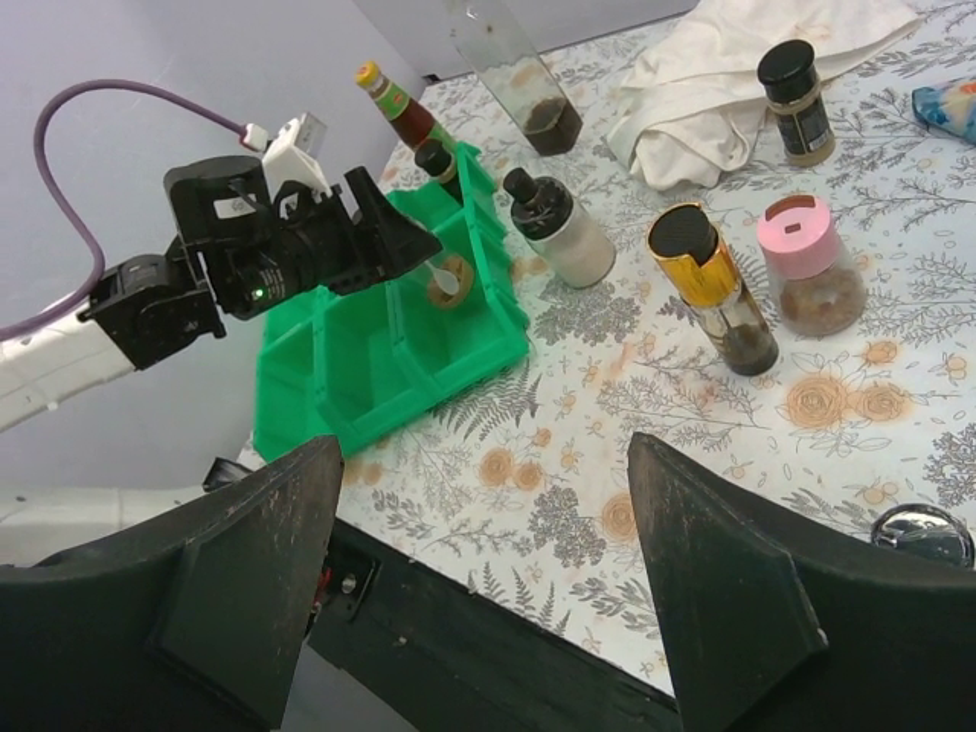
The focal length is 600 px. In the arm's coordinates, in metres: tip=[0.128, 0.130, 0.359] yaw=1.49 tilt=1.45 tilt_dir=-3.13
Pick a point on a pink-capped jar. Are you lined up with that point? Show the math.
Pink-capped jar: pixel (818, 290)
Where the gripper would land if lowered vertically: (795, 626)
Gap right in the image ~ 0.078 m
Gap up in the image ~ 0.207 m
Image right, in the arm's axes = (cos(yaw), sin(yaw)) = (cos(1.49), sin(1.49)) = (0.081, 0.997)
Image up, in the arm's axes = (-sin(yaw), cos(yaw)) = (-0.997, 0.081)
Move = gap right * image right + gap up * image up = 0.078 * (0.081, 0.997) + 0.207 * (-0.997, 0.081) = (-0.200, 0.095) m
Goal = tip + move = (0.128, 0.130) + (-0.200, 0.095) = (-0.072, 0.225) m
Distance to move = sqrt((-0.200)**2 + 0.095**2) = 0.221 m
Lined up (within 0.02 m)? 0.221 >= 0.02, so no
